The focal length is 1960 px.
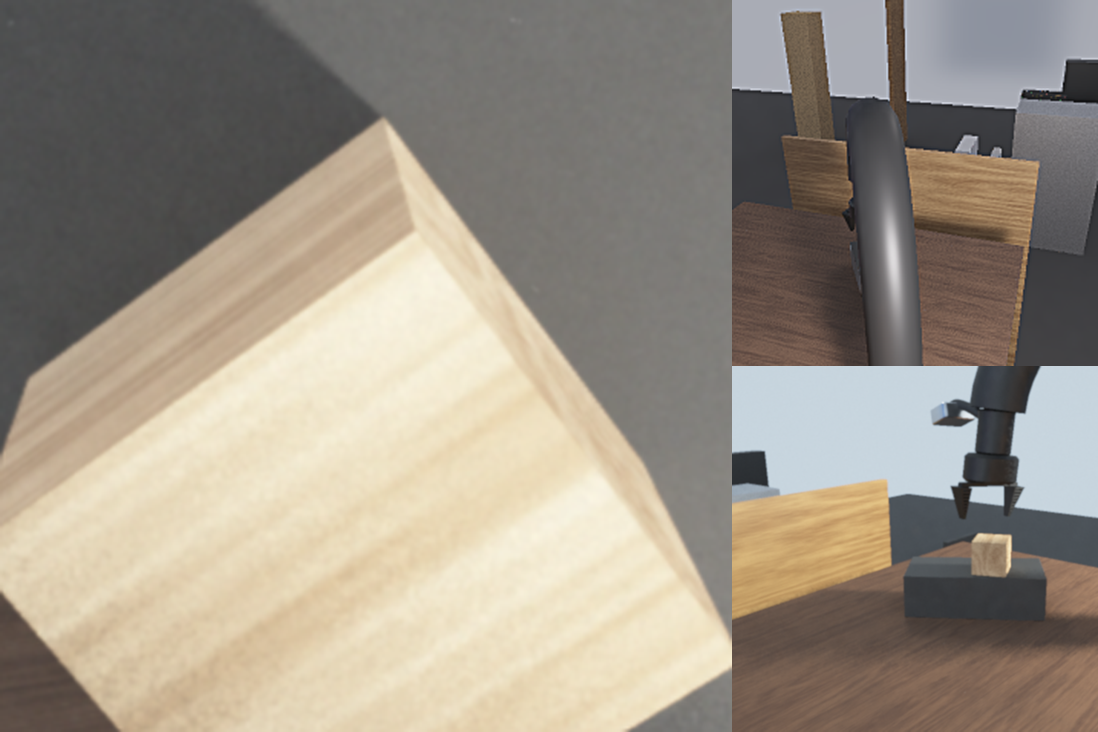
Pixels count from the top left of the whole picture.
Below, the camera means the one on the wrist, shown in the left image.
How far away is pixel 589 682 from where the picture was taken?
18.1 cm

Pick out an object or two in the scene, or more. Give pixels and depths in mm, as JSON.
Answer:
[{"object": "box", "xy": [209, 22], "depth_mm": 210}, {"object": "block", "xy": [343, 532], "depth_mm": 175}]

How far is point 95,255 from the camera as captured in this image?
0.217 metres

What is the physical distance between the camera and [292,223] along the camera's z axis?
0.200 m

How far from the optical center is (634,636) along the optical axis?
18.0 centimetres

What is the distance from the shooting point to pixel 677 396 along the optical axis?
0.225m
